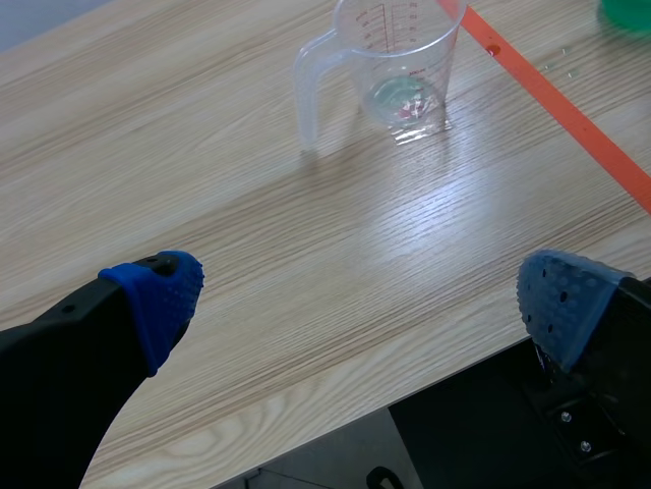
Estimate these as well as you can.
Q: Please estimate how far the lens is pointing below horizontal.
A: 62°
